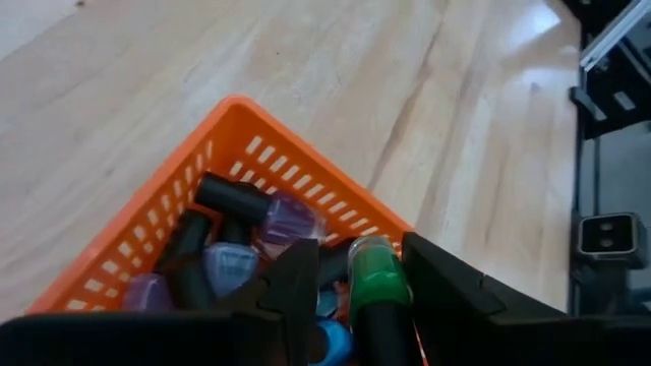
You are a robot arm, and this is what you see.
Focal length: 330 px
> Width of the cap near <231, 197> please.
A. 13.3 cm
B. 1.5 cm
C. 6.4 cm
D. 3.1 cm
B
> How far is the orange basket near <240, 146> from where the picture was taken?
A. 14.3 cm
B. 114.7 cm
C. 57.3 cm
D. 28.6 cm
A
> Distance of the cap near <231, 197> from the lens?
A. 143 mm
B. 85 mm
A
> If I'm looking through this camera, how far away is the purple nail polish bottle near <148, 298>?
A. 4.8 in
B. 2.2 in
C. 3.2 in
A
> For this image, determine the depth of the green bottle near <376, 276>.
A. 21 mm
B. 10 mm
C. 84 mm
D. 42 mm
C
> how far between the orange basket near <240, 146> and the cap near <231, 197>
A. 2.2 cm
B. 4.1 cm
A
